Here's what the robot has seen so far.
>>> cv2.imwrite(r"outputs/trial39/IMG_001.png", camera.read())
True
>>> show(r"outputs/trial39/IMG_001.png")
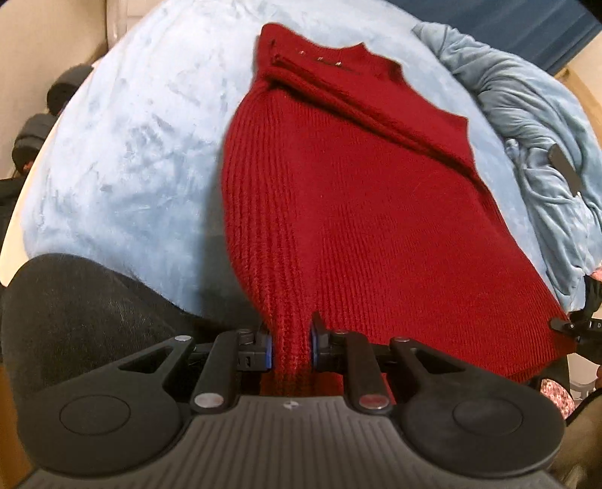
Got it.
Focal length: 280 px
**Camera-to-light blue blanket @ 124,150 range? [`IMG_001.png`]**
~229 millimetres

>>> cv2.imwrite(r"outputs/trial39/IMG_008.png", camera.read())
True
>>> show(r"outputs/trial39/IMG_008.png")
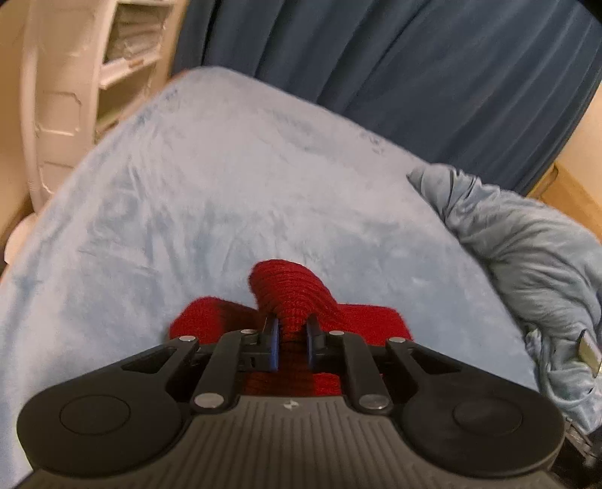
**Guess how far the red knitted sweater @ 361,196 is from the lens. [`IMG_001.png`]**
~276 millimetres

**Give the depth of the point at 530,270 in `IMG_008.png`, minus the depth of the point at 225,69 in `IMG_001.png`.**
233 millimetres

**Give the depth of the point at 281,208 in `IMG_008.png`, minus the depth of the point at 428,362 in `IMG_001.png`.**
378 millimetres

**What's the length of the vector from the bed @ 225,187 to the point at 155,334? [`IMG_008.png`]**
~270 millimetres

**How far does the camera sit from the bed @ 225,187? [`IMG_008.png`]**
~432 millimetres

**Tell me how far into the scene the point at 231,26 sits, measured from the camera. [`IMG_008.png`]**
~761 millimetres

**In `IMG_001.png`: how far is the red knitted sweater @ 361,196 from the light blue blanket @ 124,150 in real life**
~244 millimetres

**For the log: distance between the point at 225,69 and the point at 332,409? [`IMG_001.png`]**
~405 millimetres

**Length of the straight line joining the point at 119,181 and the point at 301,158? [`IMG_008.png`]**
~427 millimetres

